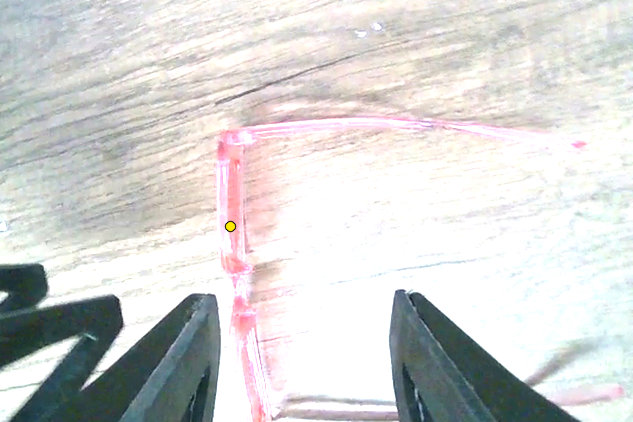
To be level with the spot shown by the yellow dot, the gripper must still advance 12.6cm.
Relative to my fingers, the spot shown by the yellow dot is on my left.
